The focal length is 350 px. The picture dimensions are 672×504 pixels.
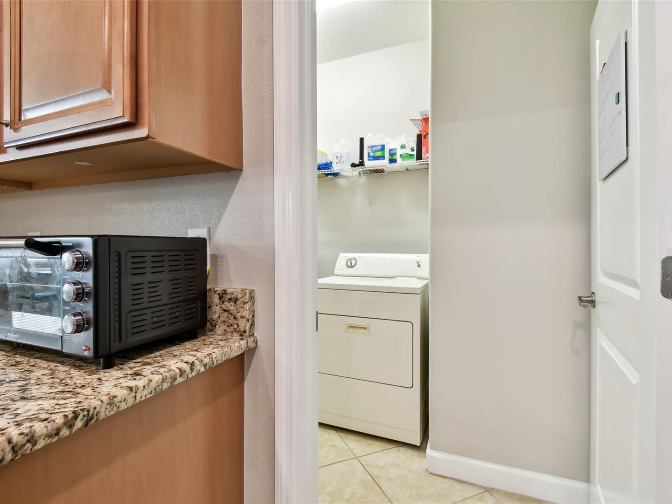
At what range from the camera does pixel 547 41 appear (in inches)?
59.4

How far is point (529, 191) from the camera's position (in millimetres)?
1547

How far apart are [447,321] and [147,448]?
1.35m

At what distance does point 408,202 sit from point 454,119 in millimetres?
882

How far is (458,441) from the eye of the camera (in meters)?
1.69

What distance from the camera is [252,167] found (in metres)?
0.94

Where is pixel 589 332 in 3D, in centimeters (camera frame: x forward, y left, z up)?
(146, -104, -33)

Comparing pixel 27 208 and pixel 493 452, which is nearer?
pixel 27 208

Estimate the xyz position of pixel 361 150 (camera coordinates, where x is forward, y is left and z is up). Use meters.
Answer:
(2.47, -0.17, 0.71)

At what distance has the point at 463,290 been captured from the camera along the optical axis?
166 cm

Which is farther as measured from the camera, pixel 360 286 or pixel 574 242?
pixel 360 286

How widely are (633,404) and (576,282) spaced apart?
27.3 inches

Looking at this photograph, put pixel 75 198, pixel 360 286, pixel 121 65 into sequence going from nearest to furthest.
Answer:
pixel 121 65 → pixel 75 198 → pixel 360 286

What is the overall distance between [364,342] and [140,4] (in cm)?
173

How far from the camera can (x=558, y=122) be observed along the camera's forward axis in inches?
58.9

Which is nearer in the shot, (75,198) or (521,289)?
(75,198)

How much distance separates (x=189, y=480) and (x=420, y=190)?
83.8 inches

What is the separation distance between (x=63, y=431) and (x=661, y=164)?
1150mm

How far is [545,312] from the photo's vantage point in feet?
5.03

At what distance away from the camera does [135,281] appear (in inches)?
28.2

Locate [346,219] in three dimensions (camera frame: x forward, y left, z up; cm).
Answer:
(268, -8, 25)

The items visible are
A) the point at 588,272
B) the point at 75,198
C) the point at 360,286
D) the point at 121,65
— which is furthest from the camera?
the point at 360,286

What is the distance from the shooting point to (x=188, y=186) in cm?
102
